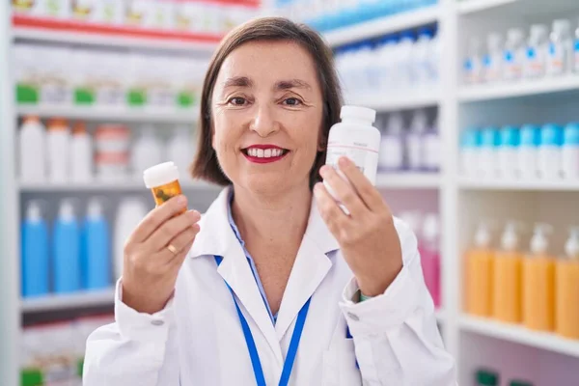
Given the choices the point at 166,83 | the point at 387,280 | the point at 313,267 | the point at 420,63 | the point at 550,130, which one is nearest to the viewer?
the point at 387,280

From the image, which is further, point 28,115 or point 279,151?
point 28,115

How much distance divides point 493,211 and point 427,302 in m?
1.45

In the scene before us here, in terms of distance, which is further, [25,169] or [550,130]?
[25,169]

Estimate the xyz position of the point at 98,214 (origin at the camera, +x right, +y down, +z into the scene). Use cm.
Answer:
(-98, 11, 301)

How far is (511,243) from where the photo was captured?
233 centimetres

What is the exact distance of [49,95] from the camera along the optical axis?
2.95 meters

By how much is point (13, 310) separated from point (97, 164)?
830mm

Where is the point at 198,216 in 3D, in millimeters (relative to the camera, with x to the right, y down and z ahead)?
(-178, 46, 1146)

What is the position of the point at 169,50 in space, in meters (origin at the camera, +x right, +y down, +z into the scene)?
(-0.73, -0.87, 3.59)

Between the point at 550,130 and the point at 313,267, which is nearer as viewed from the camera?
the point at 313,267

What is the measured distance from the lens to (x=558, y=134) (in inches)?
85.0

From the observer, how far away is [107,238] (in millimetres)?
3135

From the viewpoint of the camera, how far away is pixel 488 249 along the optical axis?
2.50 m

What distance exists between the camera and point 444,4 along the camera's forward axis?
2553mm

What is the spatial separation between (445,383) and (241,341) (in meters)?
0.46

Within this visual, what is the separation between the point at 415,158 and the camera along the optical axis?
111 inches

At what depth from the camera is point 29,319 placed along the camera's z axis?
325 cm

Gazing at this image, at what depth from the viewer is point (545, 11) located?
8.25ft

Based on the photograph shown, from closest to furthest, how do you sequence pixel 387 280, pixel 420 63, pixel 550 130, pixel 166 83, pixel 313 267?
pixel 387 280
pixel 313 267
pixel 550 130
pixel 420 63
pixel 166 83

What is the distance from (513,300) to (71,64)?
7.72 feet

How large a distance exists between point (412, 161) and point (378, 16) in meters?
0.78

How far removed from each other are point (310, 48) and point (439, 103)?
56.7 inches
